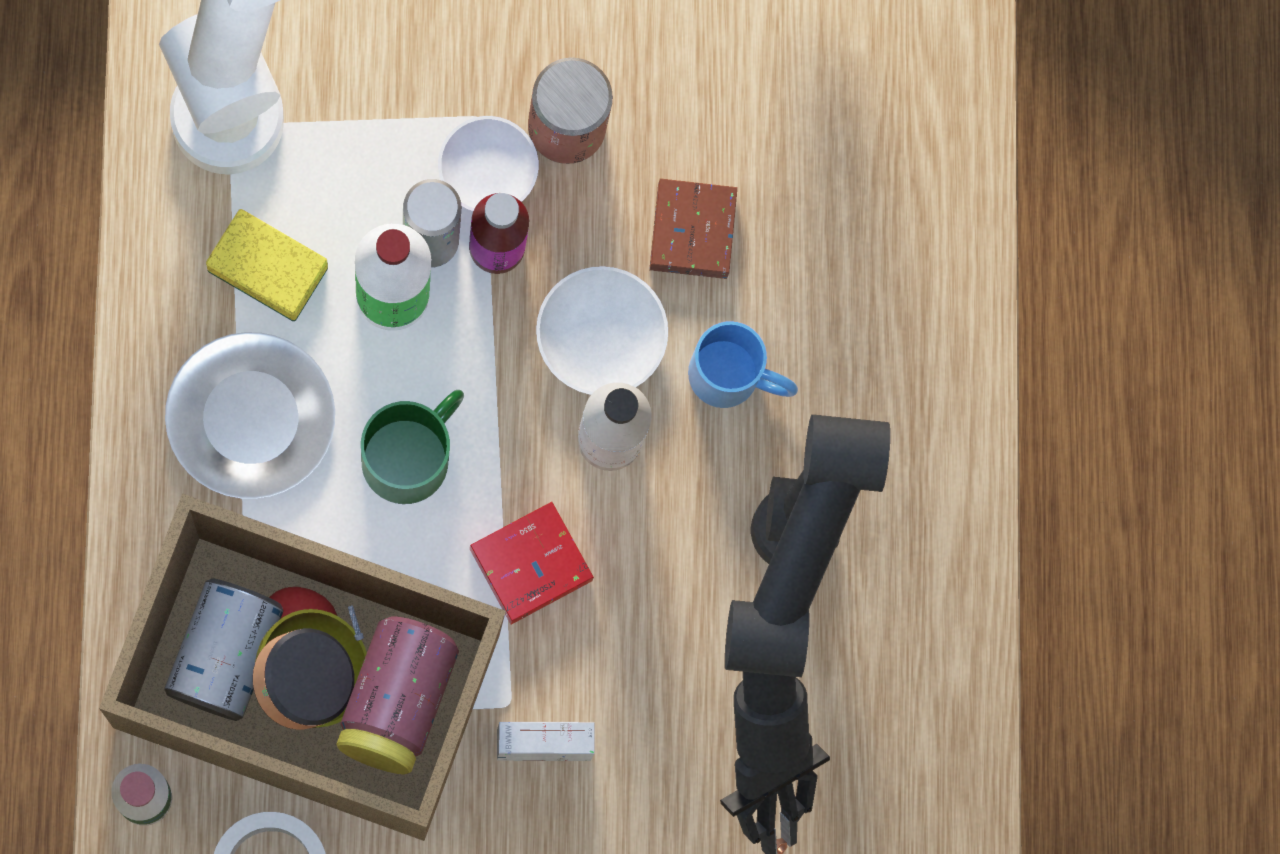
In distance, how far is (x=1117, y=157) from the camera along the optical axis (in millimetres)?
4123

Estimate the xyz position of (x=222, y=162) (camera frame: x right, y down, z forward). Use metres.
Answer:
(-0.386, -0.245, 3.368)

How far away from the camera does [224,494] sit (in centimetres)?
333.0

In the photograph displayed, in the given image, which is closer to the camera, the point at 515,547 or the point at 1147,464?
the point at 515,547

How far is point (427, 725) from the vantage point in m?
3.152

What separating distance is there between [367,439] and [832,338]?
44.8 cm

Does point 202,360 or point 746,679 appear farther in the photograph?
point 202,360

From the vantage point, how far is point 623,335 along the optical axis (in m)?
3.398

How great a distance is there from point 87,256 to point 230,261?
70.8cm

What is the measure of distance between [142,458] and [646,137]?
22.08 inches

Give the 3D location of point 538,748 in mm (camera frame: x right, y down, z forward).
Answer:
(-91, 287, 3255)

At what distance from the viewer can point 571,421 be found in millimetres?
3384

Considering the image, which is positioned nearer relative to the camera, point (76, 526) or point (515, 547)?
point (515, 547)

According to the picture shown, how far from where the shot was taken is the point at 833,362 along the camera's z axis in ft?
11.193

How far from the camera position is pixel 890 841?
10.936 ft

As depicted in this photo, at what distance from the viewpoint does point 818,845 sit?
3.328 meters

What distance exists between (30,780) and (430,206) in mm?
981
